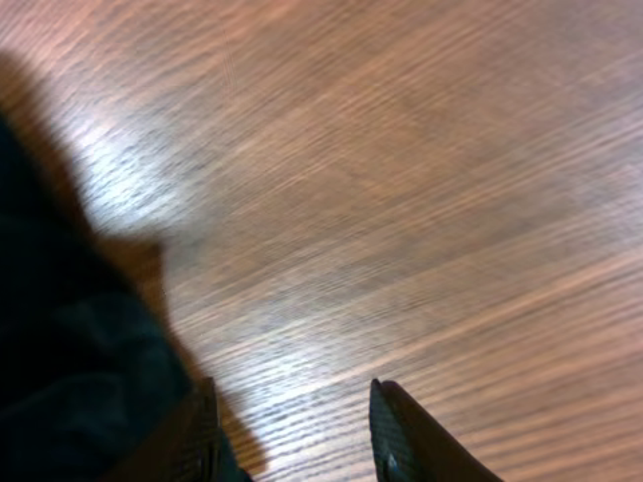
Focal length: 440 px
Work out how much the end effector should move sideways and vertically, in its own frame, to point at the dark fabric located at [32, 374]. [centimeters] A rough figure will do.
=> left: 11 centimeters / down: 5 centimeters
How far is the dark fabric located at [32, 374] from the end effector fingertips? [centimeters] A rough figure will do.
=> approximately 14 centimeters
